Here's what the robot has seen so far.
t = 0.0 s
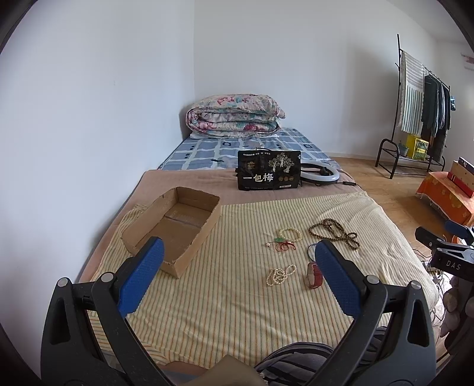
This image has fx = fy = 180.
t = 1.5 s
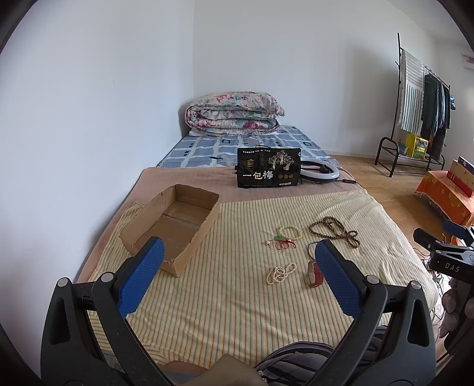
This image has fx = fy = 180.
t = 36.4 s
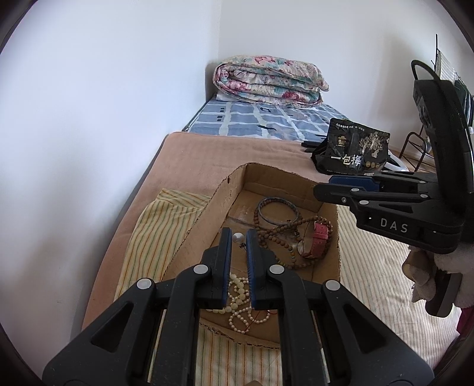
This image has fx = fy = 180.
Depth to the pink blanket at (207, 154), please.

About 46.8 cm.

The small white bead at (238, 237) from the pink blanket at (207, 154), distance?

About 27.1 cm.

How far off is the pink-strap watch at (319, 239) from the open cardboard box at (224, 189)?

About 15.4 cm.

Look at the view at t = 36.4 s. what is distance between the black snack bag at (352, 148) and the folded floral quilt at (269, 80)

About 80.2 cm.

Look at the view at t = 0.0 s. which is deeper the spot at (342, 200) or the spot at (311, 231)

The spot at (342, 200).

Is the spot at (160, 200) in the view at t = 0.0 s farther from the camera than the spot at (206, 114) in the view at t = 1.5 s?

No.

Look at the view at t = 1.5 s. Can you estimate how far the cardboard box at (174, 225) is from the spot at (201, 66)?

About 162.4 cm.

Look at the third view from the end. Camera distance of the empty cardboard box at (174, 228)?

About 48.5 cm.

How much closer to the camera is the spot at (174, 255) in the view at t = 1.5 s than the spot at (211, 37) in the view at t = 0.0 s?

92.4 cm.

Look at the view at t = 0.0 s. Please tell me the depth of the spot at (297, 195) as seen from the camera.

About 65.4 cm.

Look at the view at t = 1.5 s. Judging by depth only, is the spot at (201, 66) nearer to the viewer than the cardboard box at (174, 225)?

No.

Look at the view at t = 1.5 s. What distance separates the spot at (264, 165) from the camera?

About 65.3 cm.

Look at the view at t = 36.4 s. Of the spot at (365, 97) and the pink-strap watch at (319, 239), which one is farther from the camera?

The spot at (365, 97).

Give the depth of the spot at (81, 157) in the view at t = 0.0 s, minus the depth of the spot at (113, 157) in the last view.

9.7 cm.

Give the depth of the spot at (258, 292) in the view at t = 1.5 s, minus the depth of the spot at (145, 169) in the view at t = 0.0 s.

-45.6 cm.

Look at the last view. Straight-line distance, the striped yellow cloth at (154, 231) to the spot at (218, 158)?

About 25.7 cm.

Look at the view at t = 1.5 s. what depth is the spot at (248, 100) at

About 122.6 cm.

